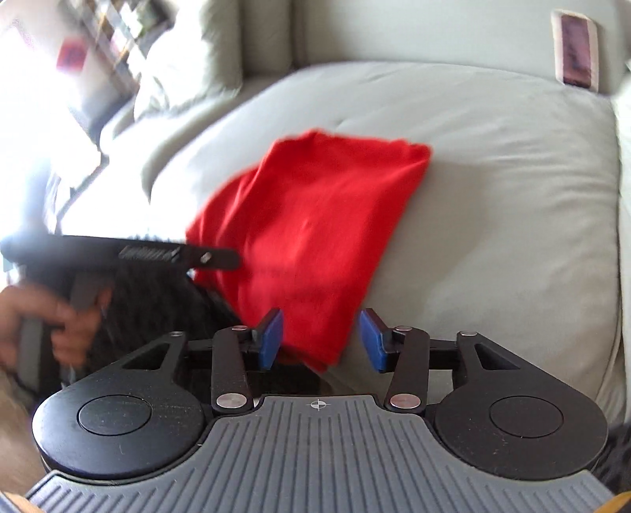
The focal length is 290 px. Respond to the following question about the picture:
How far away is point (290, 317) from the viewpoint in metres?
0.226

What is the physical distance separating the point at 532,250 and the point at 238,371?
26.1 cm

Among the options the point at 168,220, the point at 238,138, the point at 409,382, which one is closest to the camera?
the point at 409,382

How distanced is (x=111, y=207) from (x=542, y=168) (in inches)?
89.55

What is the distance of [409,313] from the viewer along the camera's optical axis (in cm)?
22.4

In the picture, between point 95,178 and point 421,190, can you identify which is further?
point 95,178

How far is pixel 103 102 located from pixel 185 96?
2280mm

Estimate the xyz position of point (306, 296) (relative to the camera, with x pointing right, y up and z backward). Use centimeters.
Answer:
(-1.3, -3.7, -23.5)

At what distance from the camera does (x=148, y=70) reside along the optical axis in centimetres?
106.3

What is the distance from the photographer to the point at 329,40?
69.5cm

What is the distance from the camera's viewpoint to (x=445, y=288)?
22.8 centimetres

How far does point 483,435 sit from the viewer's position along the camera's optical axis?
4.4cm

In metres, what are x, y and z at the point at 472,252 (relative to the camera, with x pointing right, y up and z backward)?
(0.133, -0.001, -0.240)

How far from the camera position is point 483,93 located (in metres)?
0.402

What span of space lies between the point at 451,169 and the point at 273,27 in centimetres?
77.7

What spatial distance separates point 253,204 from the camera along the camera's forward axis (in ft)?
1.034

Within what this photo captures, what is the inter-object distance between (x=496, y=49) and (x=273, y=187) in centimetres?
53.9

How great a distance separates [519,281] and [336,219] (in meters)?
0.176

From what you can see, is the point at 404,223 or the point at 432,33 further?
the point at 432,33

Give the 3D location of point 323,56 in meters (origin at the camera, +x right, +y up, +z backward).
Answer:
(0.001, 0.579, -0.739)

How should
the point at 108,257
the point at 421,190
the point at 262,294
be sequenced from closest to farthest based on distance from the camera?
1. the point at 108,257
2. the point at 262,294
3. the point at 421,190

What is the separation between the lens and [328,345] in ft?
0.690

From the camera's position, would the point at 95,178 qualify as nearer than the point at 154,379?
No
